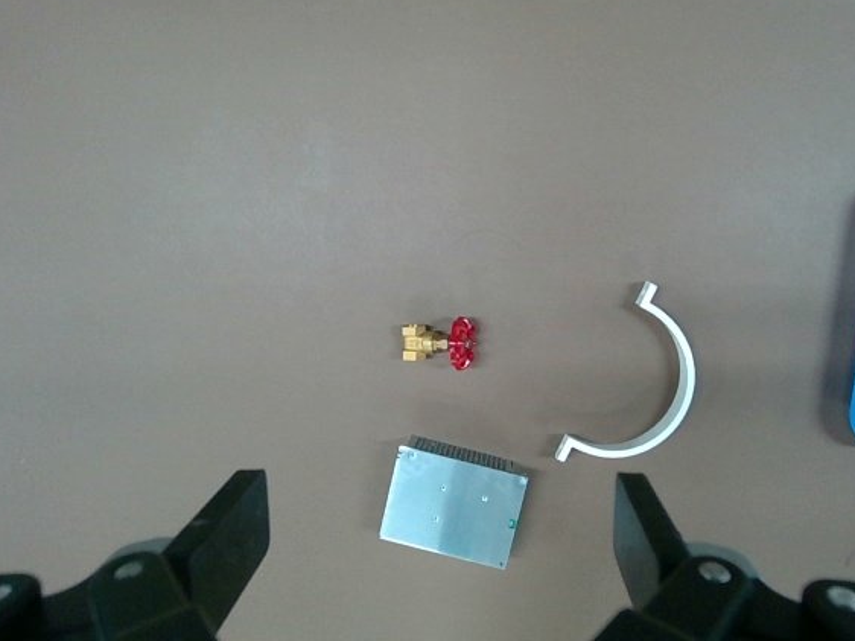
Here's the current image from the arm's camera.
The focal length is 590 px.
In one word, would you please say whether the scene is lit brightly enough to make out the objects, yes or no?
Yes
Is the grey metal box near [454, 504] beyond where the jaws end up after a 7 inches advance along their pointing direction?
Yes
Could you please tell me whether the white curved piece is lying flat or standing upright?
The white curved piece is lying flat on the surface.
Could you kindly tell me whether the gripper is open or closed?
The gripper is open, with its two fingers spread apart.
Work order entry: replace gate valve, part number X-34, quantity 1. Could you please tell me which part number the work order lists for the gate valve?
Part number X-34
